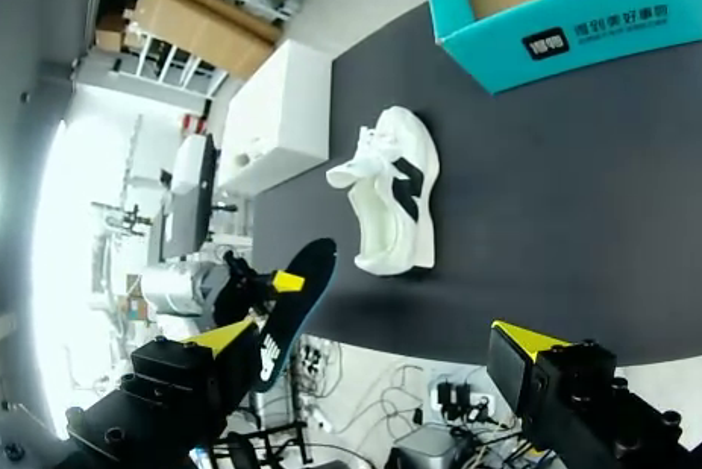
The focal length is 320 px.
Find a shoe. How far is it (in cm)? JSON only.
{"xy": [390, 178], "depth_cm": 47.6}
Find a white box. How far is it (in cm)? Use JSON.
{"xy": [278, 117], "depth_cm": 65.0}
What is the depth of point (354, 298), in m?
0.62
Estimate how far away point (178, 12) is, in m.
2.48
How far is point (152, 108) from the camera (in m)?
4.22
